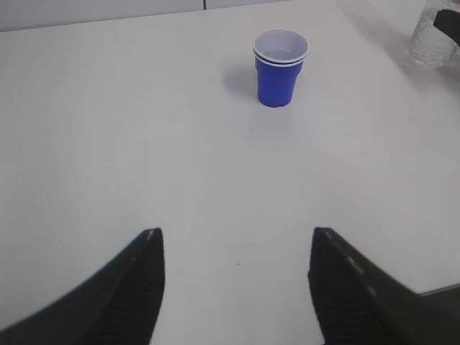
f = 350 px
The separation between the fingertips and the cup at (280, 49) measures 41.6cm.
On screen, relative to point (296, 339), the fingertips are higher.
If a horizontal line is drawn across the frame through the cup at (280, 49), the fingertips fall below it.
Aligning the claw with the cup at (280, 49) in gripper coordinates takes 6.4cm right and 4.0cm up.
